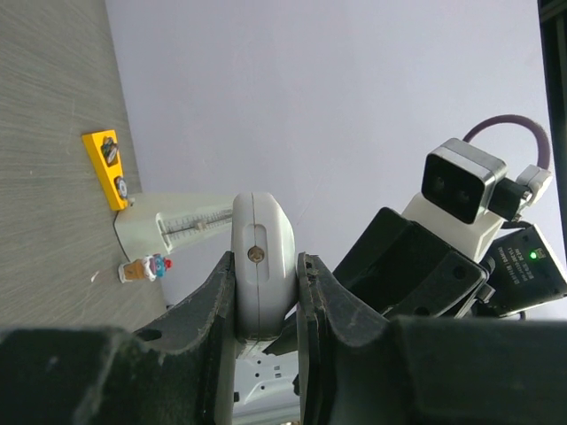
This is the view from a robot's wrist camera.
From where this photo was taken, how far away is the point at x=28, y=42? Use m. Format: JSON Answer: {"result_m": 0.449}
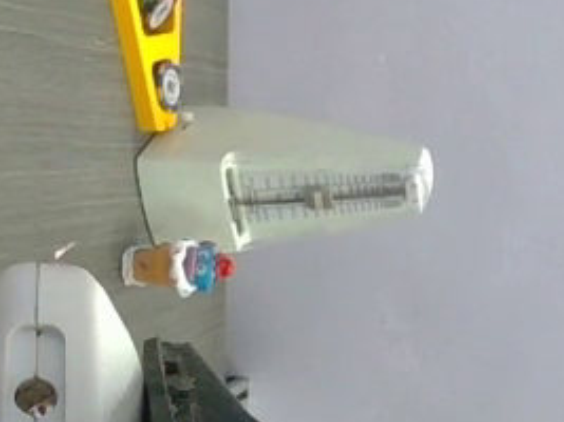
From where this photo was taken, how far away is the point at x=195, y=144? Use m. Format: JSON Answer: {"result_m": 0.686}
